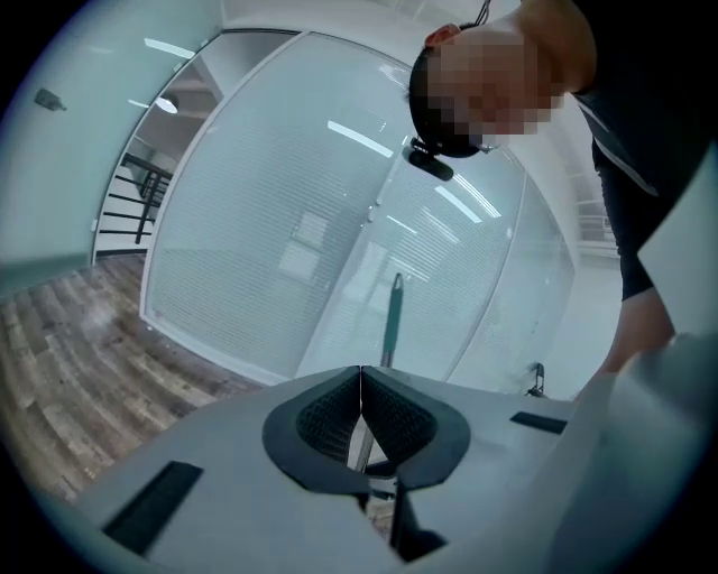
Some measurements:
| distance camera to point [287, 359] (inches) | 33 |
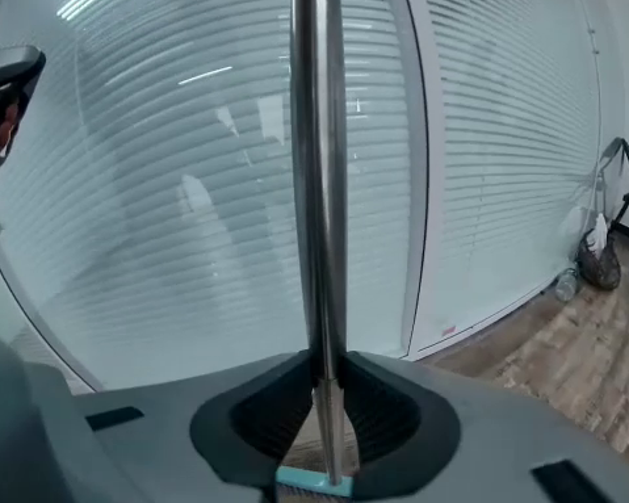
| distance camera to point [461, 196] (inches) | 12 |
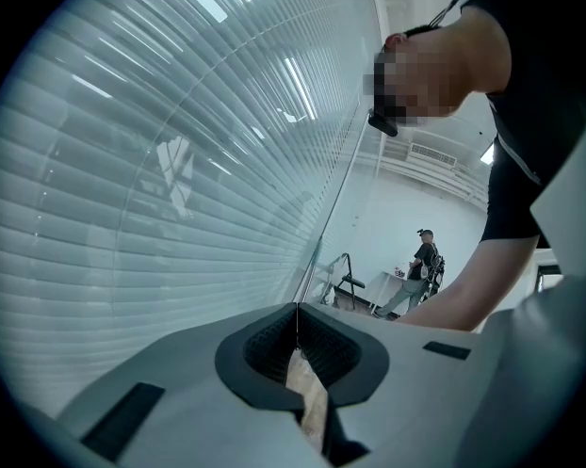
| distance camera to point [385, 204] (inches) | 98 |
